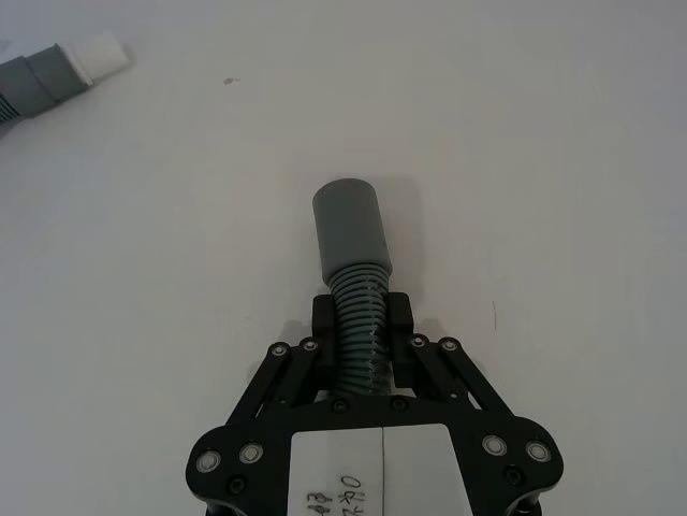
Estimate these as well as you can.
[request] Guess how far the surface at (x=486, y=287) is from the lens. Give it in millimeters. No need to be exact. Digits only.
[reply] 184
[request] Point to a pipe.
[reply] (x=354, y=269)
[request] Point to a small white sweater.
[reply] no small white sweater visible
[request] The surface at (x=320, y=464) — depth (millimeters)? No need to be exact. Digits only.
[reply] 88
